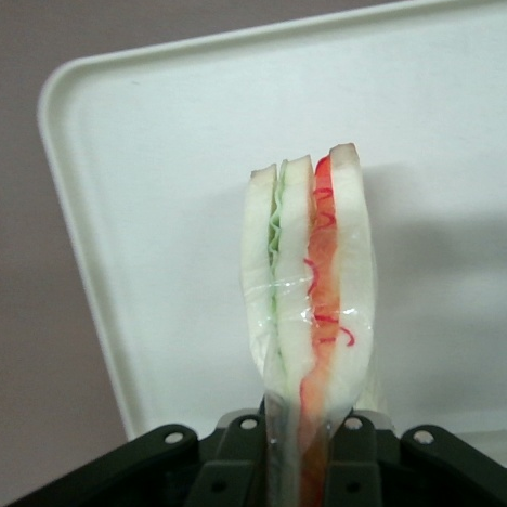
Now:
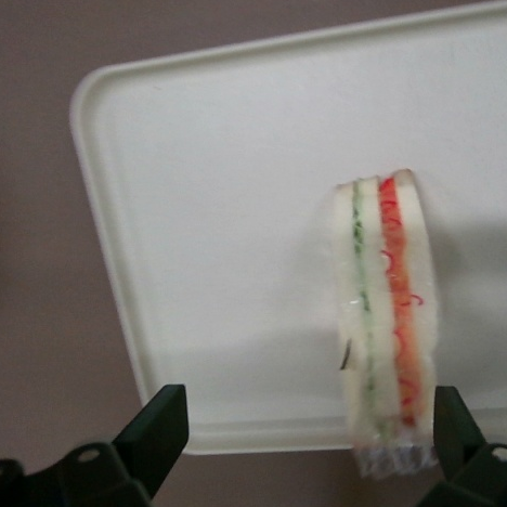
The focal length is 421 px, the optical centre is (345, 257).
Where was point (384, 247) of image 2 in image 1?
moved
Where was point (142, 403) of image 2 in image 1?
[125, 429]
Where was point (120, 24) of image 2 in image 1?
[92, 10]
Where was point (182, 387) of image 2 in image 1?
on the gripper
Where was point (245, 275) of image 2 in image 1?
[237, 289]
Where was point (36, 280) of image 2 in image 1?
[4, 296]
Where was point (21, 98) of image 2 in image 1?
out of view
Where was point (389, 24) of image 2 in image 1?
[395, 9]
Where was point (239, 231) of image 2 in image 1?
[230, 240]
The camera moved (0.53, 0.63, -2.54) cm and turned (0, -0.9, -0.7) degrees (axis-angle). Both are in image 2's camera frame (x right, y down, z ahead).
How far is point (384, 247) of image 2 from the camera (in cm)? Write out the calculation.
Match in image 1: it moved, so can't triangulate
Depth ≈ 21.5 cm
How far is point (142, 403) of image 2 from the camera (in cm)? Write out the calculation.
Match in image 1: (125, 429)
Lens distortion: small
With the camera's turn undone = (125, 429) rotated by (0, 0.9, 0.7) degrees = (131, 425)
Parallax in y = 425 - 403 = 22 px
Pixels from centre = 425 - 257 = 168 px
Depth = (focal length × move down - pixels from centre × move ahead) / parallax = (421 × 0.63 - 168 × (-2.54)) / 22 = (265.23 - (-426.72)) / 22 = 691.95 / 22 = 31.5 cm
